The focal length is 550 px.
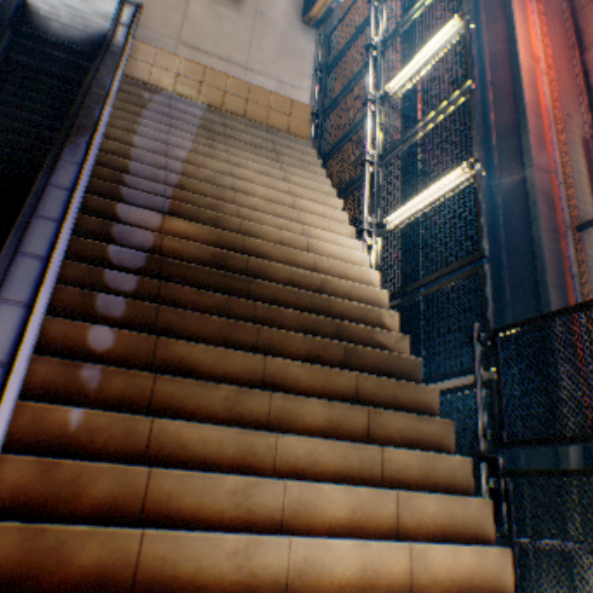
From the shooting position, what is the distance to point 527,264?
47.7 ft

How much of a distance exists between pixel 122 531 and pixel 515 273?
13.1 m

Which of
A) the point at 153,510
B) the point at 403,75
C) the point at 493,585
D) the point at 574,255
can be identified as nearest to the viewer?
the point at 153,510

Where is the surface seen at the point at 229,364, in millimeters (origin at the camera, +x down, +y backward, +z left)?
(582, -5294, 598)

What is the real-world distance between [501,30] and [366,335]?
15.4m

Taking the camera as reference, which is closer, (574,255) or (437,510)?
(437,510)

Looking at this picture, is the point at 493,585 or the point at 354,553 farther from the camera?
the point at 493,585

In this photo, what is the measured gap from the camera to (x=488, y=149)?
53.5 ft

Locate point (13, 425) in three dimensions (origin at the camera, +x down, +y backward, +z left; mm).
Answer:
(831, -4054, 1910)

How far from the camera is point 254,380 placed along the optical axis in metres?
5.36

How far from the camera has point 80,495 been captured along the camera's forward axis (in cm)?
391

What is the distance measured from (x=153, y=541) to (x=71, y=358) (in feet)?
5.48

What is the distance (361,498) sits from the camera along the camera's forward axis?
15.5ft

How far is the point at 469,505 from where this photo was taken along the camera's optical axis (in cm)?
513

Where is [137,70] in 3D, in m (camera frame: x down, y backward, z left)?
(-4.47, -10.47, 3.10)

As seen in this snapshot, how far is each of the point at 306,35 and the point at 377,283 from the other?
7824 millimetres

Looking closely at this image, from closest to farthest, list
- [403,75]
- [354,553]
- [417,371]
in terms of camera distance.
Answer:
[354,553]
[417,371]
[403,75]

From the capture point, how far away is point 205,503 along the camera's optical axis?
166 inches

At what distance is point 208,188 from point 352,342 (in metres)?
3.16

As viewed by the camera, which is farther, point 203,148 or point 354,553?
point 203,148

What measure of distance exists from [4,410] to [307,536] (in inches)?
87.8

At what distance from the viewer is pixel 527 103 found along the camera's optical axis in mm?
15725

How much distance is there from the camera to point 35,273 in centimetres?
424
